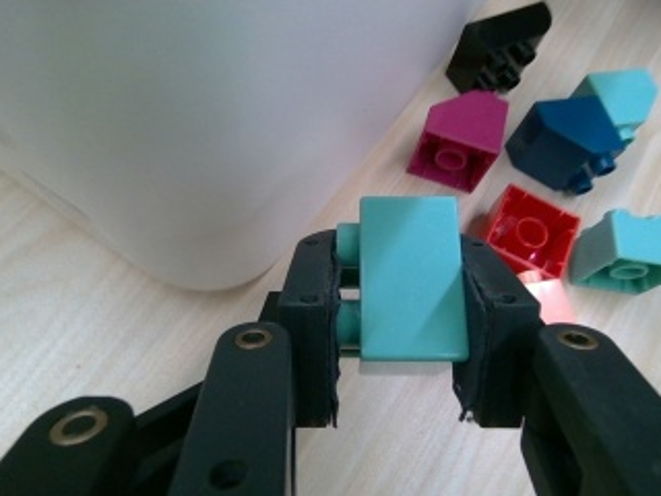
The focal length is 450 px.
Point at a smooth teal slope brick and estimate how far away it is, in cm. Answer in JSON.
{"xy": [412, 280], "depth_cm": 9.3}
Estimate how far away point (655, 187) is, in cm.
21.9
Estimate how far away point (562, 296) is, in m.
0.154
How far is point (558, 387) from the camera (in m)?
0.064
